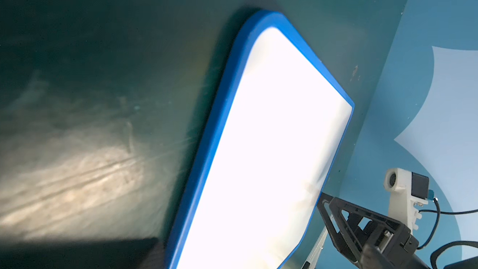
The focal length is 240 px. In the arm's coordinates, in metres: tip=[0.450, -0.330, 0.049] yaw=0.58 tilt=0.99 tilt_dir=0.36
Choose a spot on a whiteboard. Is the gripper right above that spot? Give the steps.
Whiteboard: at (268, 160)
Going straight down, the gripper lands at: (207, 201)
Gap right in the picture: about 0.050 m
Gap up in the picture: about -0.022 m (as if seen from straight overhead; perspective puts the point's pixel above the landing spot)
Picture right, in the arm's axes = (cos(yaw), sin(yaw)) = (cos(0.58), sin(0.58)) = (0.836, 0.548)
Picture up, in the arm's axes = (-sin(yaw), cos(yaw)) = (-0.548, 0.836)
Move = gap right * picture right + gap up * picture up = 0.050 * (0.836, 0.548) + (-0.022) * (-0.548, 0.836) = (0.054, 0.009) m
New position = tip + move = (0.450, -0.330) + (0.054, 0.009) = (0.504, -0.321) m
Distance to move = sqrt(0.054^2 + 0.009^2) = 0.055 m
Lined up (within 0.02 m)? 0.055 >= 0.02, so no
